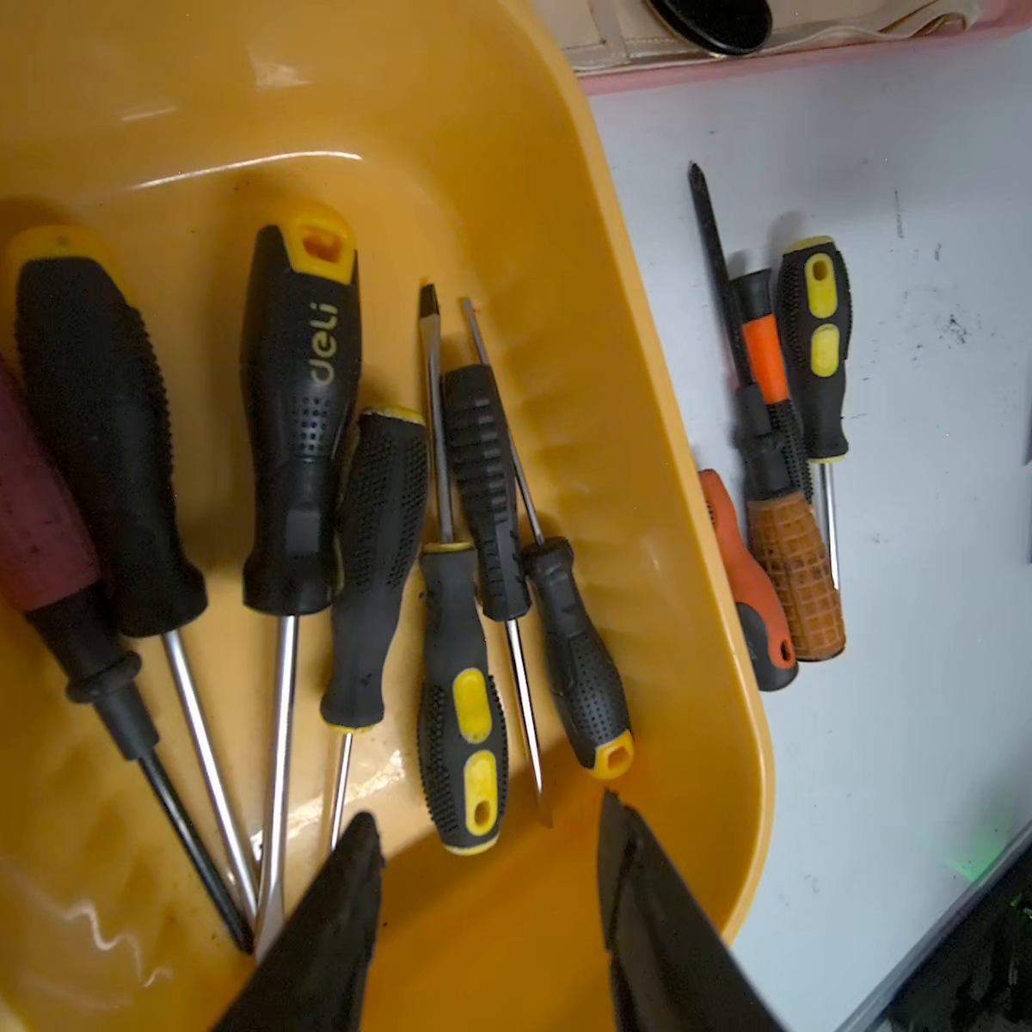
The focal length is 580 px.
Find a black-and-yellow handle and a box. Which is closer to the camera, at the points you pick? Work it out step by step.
Black-and-yellow handle: pixel (466, 715), depth ≈ 16.3 cm
Box: pixel (205, 108), depth ≈ 13.5 cm
Compare the depths: 13.5 < 16.3
Closer to the camera: box
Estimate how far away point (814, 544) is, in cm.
22.1
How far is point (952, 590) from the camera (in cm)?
30.2
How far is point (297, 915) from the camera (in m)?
0.070
